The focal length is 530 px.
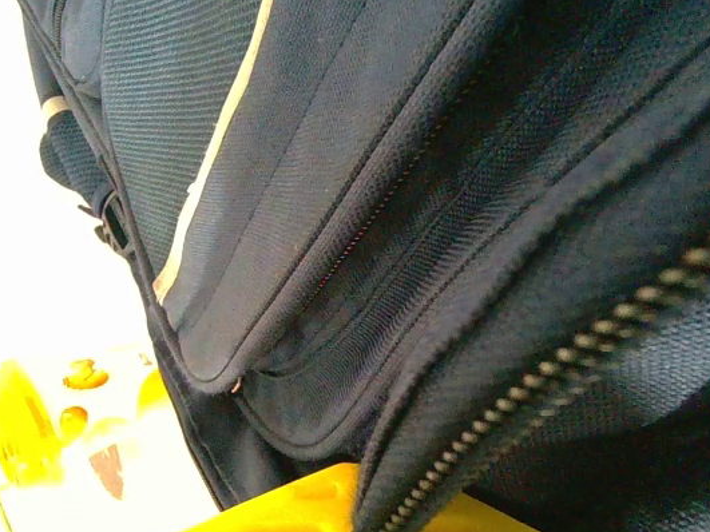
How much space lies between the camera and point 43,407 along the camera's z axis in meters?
0.338

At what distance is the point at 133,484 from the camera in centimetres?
51.8

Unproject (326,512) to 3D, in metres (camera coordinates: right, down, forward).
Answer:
(-0.004, 0.034, 0.071)

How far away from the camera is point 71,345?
1.295 ft

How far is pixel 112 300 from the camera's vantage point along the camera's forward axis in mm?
452

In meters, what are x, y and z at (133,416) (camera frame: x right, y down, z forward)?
(-0.162, 0.110, 0.379)

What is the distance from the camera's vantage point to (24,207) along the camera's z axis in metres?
0.522

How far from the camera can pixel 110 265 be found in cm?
43.5

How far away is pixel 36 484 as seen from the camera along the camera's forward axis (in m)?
0.343

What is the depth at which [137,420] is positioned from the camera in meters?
0.383

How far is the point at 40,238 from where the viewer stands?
0.565 m

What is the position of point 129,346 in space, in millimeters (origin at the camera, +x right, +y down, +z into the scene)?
(-176, 63, 408)
